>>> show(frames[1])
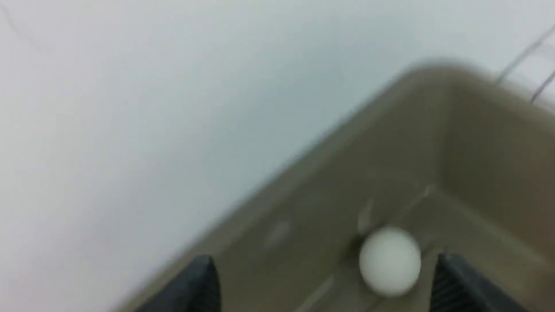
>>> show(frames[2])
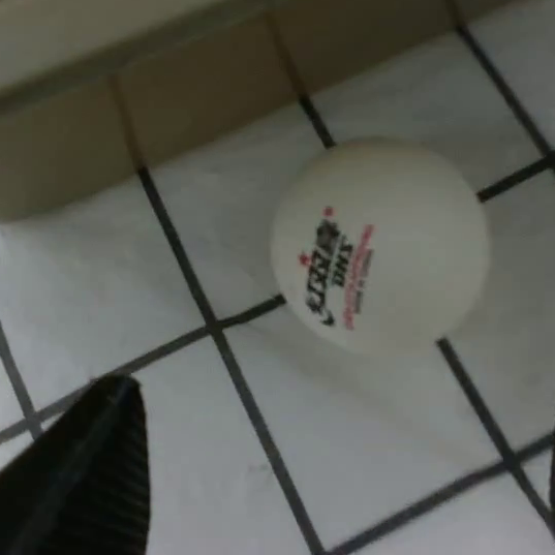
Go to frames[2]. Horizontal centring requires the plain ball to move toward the left.
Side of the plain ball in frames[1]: right.
